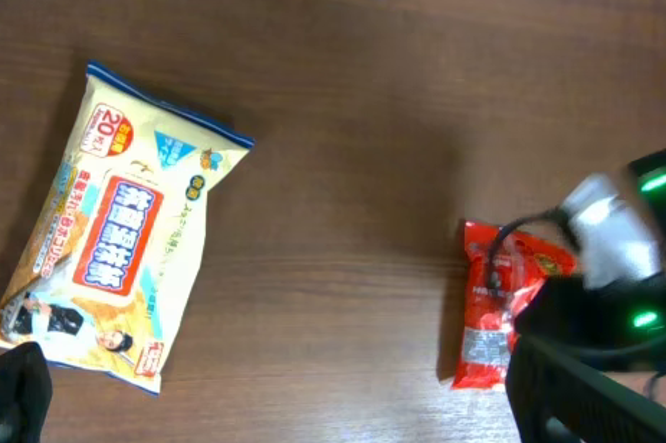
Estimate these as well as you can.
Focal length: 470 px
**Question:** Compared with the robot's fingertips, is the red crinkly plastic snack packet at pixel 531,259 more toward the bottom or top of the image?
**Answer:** top

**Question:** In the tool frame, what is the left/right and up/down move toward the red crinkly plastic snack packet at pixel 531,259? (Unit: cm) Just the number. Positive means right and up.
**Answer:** [23.9, -17.2]

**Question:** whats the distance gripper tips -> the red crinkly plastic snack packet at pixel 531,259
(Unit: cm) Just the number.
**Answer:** 42.2

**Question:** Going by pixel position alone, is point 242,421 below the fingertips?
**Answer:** yes

